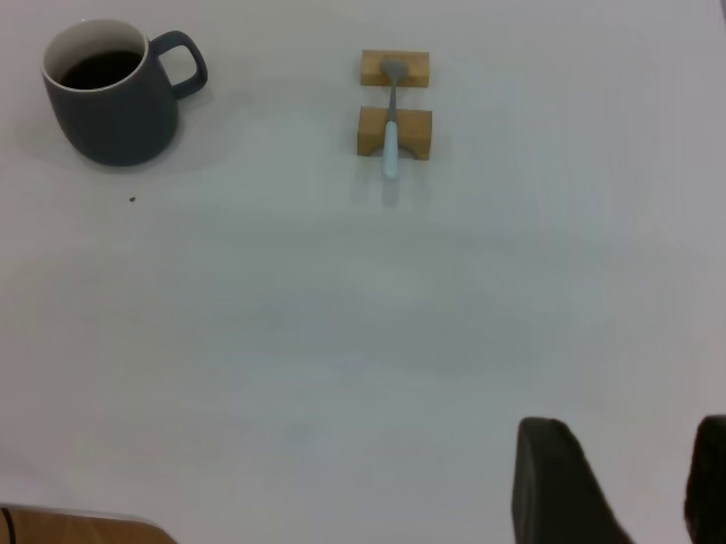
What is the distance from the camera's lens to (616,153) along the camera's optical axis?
58.9 centimetres

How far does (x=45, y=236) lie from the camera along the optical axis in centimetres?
54.0

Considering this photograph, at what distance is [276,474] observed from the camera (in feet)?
1.481

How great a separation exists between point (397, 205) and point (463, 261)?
0.072 m

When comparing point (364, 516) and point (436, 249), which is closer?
point (364, 516)

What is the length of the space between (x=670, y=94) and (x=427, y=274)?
296 mm

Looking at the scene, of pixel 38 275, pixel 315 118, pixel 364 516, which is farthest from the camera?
pixel 315 118

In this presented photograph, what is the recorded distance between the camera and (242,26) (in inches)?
25.99

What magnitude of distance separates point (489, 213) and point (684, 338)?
17.0cm

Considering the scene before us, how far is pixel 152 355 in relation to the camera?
1.613ft

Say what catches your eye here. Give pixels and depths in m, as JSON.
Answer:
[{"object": "cup", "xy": [114, 109], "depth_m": 0.523}]

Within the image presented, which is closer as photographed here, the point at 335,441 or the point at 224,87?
the point at 335,441

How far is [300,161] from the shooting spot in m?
0.581

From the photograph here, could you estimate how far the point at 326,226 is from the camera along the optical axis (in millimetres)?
549

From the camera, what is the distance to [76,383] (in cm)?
48.1

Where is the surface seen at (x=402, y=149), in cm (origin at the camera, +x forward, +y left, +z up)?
(58.4, -3.8, 10.9)

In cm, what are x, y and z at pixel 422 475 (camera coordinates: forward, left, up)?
(45.2, -4.2, -12.9)

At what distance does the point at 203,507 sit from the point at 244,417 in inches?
2.44
